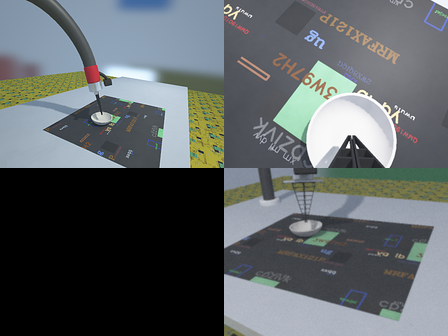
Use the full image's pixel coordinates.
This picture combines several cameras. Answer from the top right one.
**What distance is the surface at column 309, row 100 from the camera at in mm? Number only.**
176

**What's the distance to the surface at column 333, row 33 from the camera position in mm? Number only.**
202

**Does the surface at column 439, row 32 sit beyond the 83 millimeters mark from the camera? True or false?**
True

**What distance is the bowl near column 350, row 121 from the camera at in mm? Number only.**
165

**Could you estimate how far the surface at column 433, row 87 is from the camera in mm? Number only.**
180

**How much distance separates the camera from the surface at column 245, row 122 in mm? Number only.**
170

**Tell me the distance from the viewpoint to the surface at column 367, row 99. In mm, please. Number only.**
150

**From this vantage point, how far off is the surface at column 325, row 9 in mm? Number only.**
212

